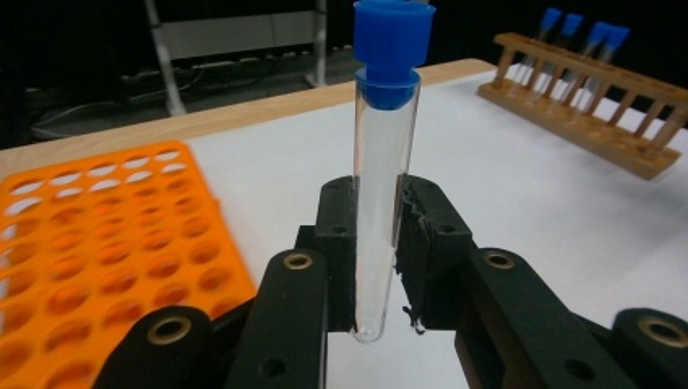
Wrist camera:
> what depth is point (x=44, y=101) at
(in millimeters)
1633 millimeters
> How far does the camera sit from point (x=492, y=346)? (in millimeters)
68 millimeters
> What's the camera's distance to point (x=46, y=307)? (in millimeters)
172 millimeters
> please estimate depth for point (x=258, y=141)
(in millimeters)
385 millimeters
